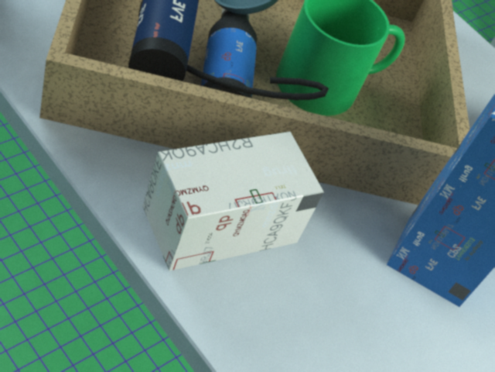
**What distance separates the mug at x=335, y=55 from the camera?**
Depth: 0.822 m.

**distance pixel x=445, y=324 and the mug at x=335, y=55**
Somewhere around 0.274 m.

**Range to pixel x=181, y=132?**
It's 0.790 m away.

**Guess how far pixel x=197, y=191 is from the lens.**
0.682 m or so.

